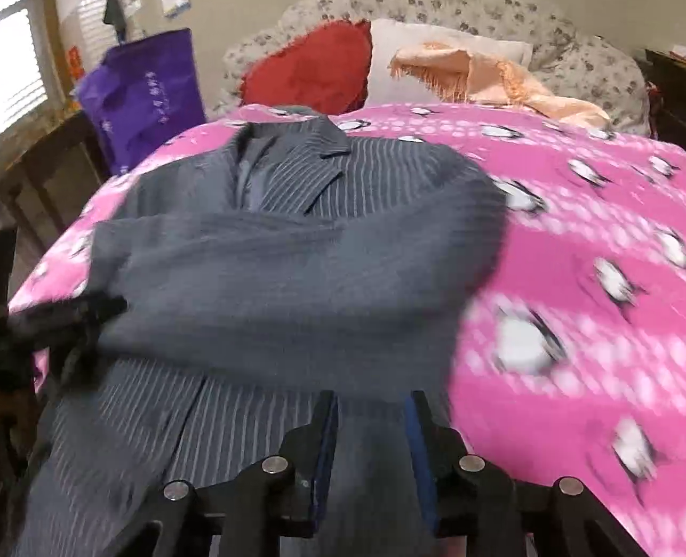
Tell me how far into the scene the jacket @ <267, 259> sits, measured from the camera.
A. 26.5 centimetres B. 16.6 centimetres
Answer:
A
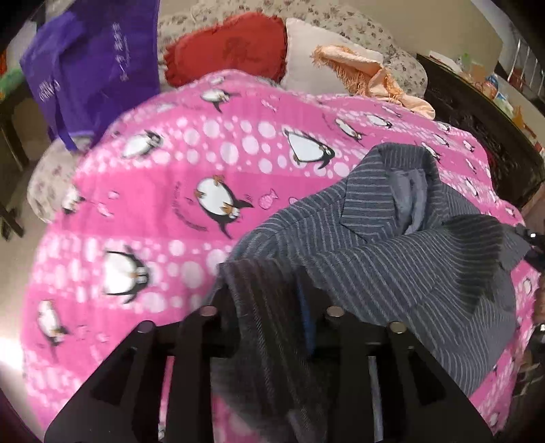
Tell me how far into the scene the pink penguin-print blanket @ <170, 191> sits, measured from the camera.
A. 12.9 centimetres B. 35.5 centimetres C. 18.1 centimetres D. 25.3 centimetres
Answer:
C
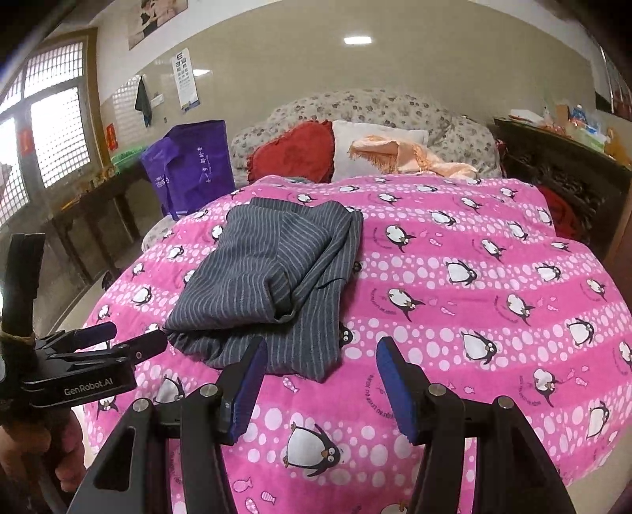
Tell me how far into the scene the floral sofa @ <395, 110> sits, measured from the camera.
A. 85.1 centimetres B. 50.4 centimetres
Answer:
A
